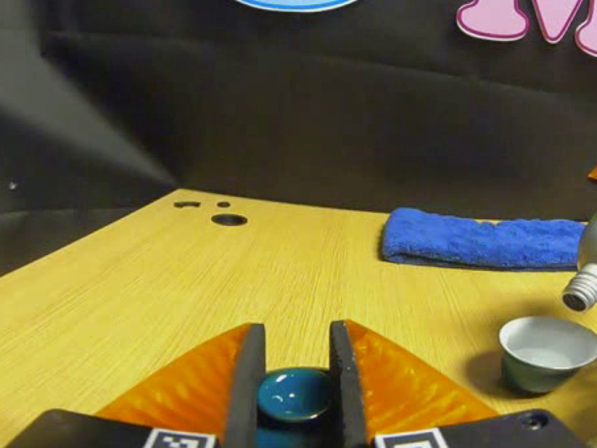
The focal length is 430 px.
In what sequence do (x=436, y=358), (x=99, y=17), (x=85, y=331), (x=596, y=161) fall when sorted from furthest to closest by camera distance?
(x=596, y=161), (x=99, y=17), (x=436, y=358), (x=85, y=331)

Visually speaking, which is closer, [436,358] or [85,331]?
[85,331]

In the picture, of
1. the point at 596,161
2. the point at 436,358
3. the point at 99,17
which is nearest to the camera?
the point at 436,358

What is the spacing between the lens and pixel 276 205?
0.79 m

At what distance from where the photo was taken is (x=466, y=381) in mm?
302

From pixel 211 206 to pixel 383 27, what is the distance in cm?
44.9

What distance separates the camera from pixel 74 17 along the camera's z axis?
571 mm

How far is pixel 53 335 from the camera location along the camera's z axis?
0.29 meters

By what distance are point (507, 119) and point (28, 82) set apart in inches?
31.95

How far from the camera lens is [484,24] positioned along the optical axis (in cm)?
55.5

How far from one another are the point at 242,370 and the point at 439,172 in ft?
2.16

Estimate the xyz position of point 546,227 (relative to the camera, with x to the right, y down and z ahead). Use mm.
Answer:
(409, 28, 633)

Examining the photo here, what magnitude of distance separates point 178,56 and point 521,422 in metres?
0.70

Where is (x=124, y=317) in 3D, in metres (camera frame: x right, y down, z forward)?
(-0.148, 0.098, 0.344)

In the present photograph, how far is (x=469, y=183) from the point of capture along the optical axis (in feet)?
2.31

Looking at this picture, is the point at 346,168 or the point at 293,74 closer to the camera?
the point at 293,74

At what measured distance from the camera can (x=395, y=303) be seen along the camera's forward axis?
44.7cm

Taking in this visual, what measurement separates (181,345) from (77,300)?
0.11m

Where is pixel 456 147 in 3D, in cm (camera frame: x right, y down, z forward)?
(26.4, -13.7, 67.3)

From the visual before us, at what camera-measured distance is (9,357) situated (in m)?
0.24

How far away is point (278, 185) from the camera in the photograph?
2.518 ft

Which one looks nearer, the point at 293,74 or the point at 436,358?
the point at 436,358

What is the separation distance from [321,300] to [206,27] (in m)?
0.49
